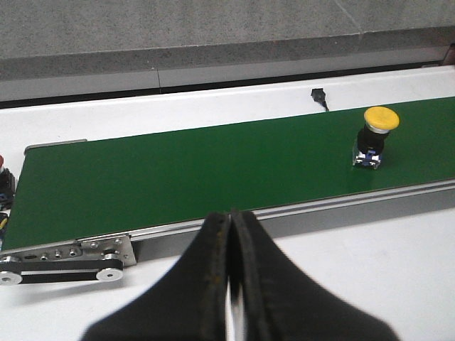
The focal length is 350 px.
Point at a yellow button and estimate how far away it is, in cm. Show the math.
Location: (381, 117)
Edges: (365, 118), (398, 118)
Apparent span = 398 - 365 = 33 px
True span ≈ 3.5 cm
Depth = focal length · true span / apparent span = 350 · 3.5 / 33 = 37.1 cm
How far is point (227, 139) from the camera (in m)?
0.47
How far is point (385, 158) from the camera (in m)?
0.45
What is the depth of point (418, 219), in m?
0.47
